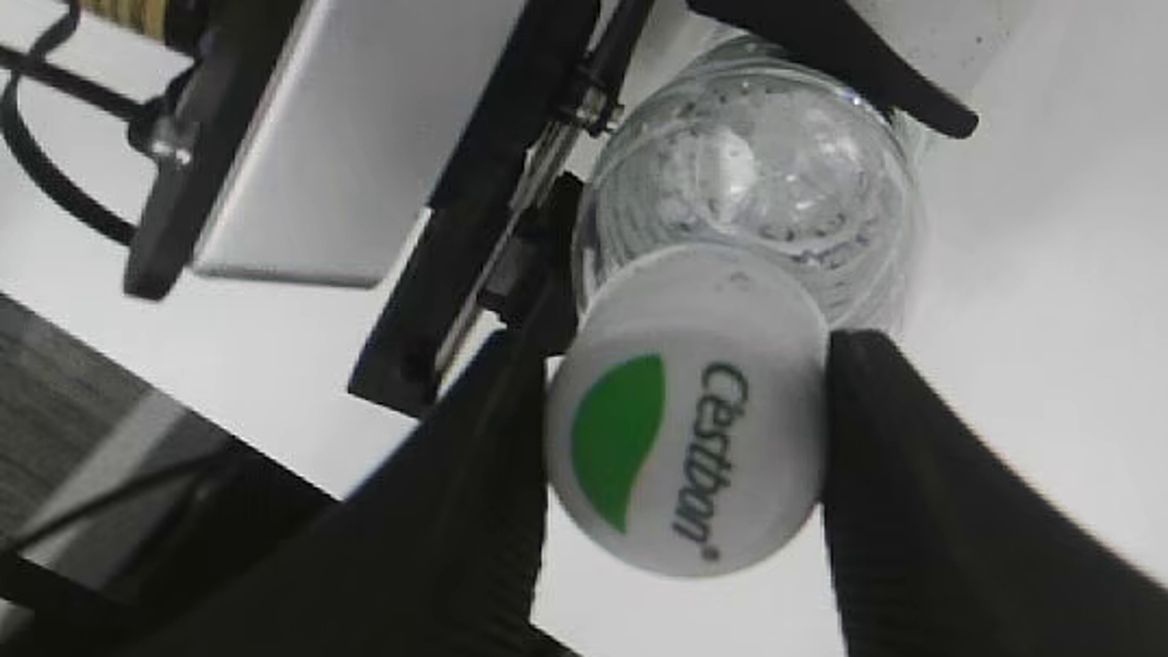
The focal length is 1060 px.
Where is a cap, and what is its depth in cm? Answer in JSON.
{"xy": [686, 442], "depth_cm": 11.0}
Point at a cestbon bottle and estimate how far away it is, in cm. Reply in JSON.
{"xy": [751, 194], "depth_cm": 17.5}
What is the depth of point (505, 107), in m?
0.17
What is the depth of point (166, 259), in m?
0.13
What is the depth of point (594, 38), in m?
0.20
